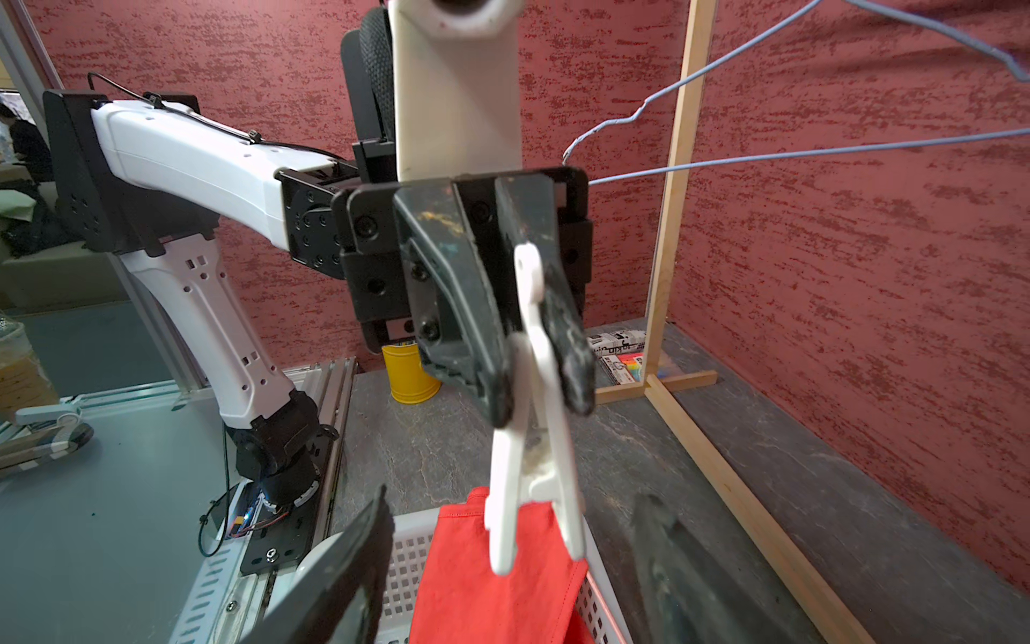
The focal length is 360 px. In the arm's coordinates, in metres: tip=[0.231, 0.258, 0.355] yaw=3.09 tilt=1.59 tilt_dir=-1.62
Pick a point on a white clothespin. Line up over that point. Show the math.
White clothespin: pixel (532, 357)
Where the gripper would land: (510, 521)
Error right in the image ≈ 0.006 m
Error up in the image ≈ 0.006 m
Image right, in the arm's axes = (cos(yaw), sin(yaw)) = (cos(3.09), sin(3.09)) = (-0.999, 0.052)
Image up, in the arm's axes = (-sin(yaw), cos(yaw)) = (-0.052, -0.999)
Move = error right × image right + error up × image up = 0.006 × (-0.999, 0.052) + 0.006 × (-0.052, -0.999) = (-0.006, -0.006) m
Goal = tip + move = (0.231, 0.258) + (-0.006, -0.006) = (0.225, 0.252) m
Distance to move = √((-0.006)² + (-0.006)²) = 0.008 m
Lined up before moving (within 0.02 m)? 0.008 < 0.02, so yes
